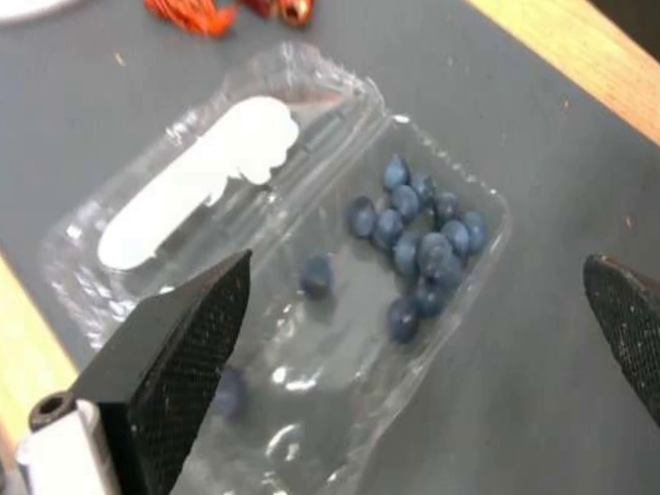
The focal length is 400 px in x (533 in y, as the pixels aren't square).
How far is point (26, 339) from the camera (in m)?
0.21
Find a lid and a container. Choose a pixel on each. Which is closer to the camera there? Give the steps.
Lid: pixel (198, 187), depth ≈ 23.1 cm
Container: pixel (382, 279), depth ≈ 25.5 cm
Comparison: 23.1 < 25.5
Closer: lid
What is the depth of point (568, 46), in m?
0.40
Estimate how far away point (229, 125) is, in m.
0.25
